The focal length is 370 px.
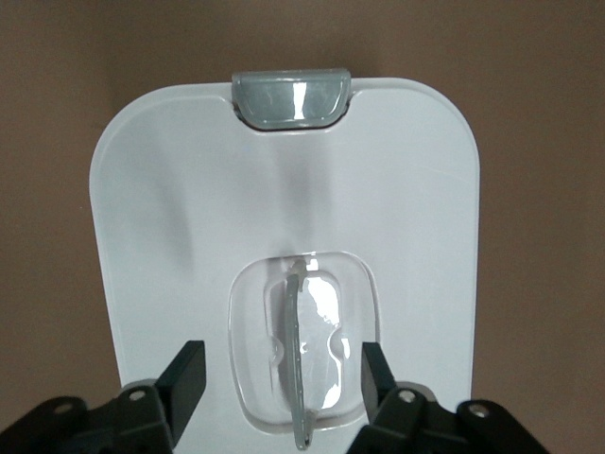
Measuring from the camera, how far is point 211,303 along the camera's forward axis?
22.7 cm

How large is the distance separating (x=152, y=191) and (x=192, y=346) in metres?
0.10

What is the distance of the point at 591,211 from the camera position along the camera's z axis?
0.41 metres

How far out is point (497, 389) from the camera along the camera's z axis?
1.446 feet

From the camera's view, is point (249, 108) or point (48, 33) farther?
point (48, 33)

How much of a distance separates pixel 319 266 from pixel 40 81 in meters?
0.31

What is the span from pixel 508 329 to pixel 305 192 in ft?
1.13

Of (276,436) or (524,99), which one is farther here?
(524,99)

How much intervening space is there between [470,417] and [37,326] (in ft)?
1.39

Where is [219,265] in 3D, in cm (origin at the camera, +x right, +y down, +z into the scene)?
(-5.2, 2.1, 22.2)

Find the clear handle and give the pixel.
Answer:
(296, 356)

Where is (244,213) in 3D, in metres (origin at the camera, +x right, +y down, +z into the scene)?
(-0.036, -0.010, 0.215)

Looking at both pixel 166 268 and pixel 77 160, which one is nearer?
pixel 166 268

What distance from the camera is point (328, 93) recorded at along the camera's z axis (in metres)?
0.20

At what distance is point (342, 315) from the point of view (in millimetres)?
235

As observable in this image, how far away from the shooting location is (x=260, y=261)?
8.79 inches

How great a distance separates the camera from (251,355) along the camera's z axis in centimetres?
23.5

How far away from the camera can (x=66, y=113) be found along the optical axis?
0.34m
